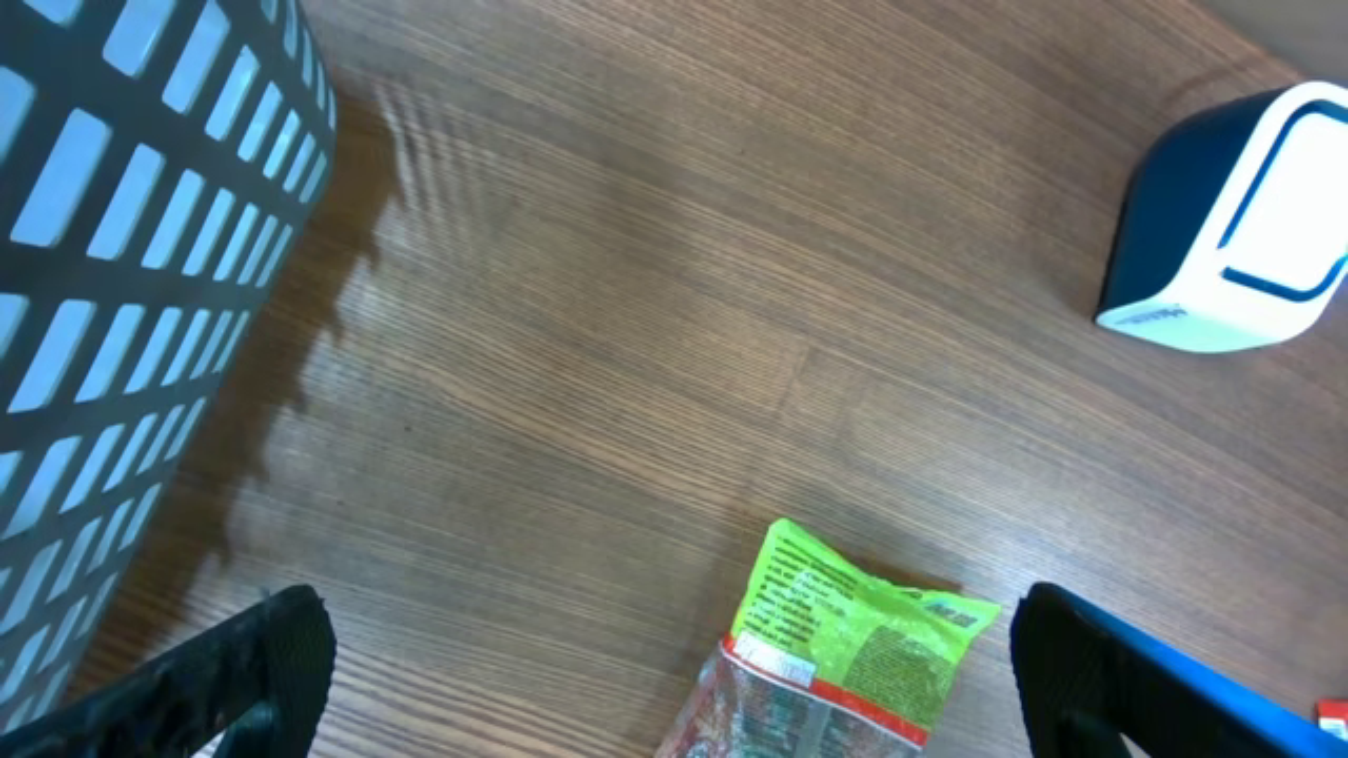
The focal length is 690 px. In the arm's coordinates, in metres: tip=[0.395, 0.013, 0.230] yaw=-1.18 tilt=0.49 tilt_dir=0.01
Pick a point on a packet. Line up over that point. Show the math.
Packet: at (826, 676)
Spot straight below the gripper: (577, 447)
Offset right in the picture ≈ 0.122 m
Offset up in the picture ≈ -0.112 m
Picture right, in the arm's axes = (cos(yaw), sin(yaw)) = (cos(-1.18), sin(-1.18)) = (0.381, -0.925)
Picture up, in the arm's axes = (-sin(yaw), cos(yaw)) = (0.925, 0.381)
Move = offset right × picture right + offset up × picture up = 0.122 × (0.381, -0.925) + (-0.112) × (0.925, 0.381) = (-0.057, -0.156) m
Goal = tip + move = (0.395, 0.013) + (-0.057, -0.156) = (0.338, -0.143) m
Length of the move = √((-0.057)² + (-0.156)²) = 0.166 m
Already lined up (within 0.02 m)? 0.166 ≥ 0.02, so no
